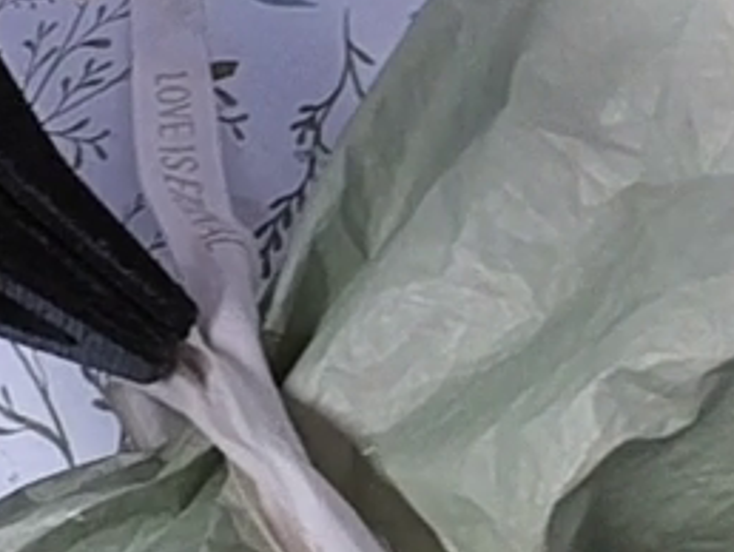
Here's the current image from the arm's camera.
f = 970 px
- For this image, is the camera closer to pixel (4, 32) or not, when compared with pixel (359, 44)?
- no
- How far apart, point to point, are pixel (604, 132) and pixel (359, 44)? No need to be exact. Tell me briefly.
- Around 146 mm, point to point.
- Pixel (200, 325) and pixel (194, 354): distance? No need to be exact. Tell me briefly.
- 6 mm or so.
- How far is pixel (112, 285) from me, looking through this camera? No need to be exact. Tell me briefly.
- Somewhere near 145 mm.
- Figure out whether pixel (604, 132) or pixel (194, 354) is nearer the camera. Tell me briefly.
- Looks like pixel (604, 132).
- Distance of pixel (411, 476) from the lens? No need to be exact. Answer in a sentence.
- Pixel (411, 476) sits about 125 mm away.
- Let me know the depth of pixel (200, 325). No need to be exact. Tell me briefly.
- Depth: 155 mm.
